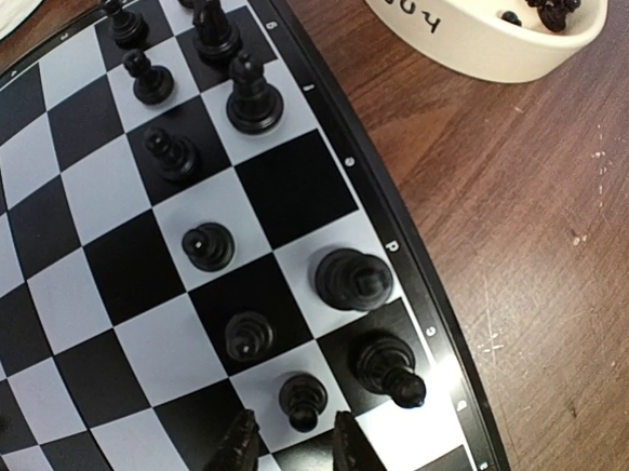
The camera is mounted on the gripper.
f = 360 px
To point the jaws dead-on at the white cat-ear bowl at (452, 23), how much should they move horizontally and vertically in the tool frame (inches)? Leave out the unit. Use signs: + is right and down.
(2.3, -4.5)
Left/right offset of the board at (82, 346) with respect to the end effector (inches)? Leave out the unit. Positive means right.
-3.1
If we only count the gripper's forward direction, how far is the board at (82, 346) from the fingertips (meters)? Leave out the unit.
0.025
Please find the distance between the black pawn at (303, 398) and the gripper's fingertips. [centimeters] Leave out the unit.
1.3
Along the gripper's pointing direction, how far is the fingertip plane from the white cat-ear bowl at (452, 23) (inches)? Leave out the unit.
2.9
